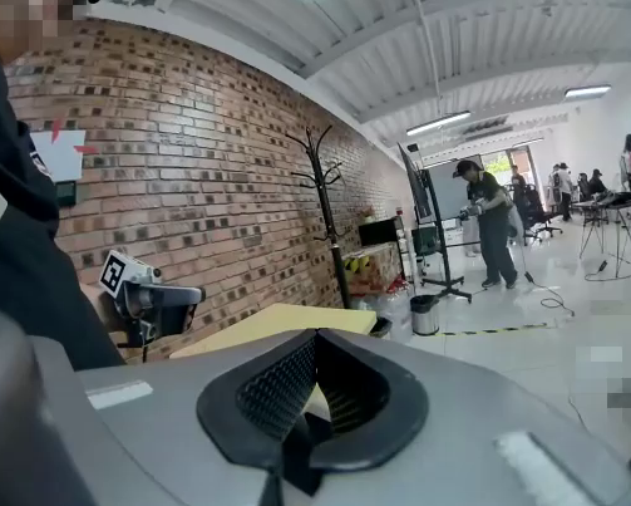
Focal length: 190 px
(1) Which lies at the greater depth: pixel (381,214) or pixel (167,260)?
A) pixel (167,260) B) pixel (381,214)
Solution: B) pixel (381,214)
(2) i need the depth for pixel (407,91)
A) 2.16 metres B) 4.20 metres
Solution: A) 2.16 metres
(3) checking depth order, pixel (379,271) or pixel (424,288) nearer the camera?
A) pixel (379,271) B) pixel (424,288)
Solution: A) pixel (379,271)
